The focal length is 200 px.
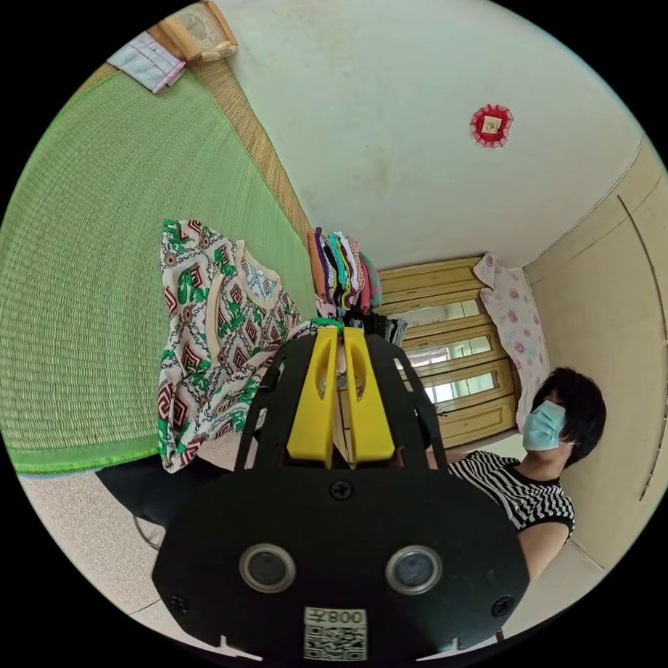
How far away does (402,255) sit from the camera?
88.34 inches

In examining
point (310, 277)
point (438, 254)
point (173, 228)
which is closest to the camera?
point (173, 228)

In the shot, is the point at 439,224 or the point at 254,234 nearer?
the point at 254,234

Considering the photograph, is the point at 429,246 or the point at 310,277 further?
the point at 429,246

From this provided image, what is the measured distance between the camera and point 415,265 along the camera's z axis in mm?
2437

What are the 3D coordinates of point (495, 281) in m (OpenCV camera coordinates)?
(2.081, -0.690, 2.104)

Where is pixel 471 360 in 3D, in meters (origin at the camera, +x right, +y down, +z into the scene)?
(1.673, 0.318, 2.141)

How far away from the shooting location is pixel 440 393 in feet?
7.188

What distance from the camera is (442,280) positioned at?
7.601 feet

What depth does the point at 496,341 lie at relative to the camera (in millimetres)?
2063

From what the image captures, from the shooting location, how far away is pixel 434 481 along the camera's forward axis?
0.152ft

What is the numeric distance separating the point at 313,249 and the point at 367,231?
2.202 feet

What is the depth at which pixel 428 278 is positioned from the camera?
2.366 metres

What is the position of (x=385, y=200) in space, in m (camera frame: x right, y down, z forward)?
(0.398, -1.051, 1.382)

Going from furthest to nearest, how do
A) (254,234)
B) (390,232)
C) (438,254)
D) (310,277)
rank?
(438,254), (390,232), (310,277), (254,234)

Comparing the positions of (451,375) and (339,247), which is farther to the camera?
(451,375)

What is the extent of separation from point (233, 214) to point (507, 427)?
127.05 inches

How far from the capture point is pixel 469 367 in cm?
213.8

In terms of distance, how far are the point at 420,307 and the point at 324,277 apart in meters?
1.464

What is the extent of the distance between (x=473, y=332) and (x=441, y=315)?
46.7 cm

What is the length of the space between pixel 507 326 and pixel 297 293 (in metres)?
2.462

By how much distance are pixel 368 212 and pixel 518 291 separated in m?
2.253

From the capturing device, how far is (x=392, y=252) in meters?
2.175
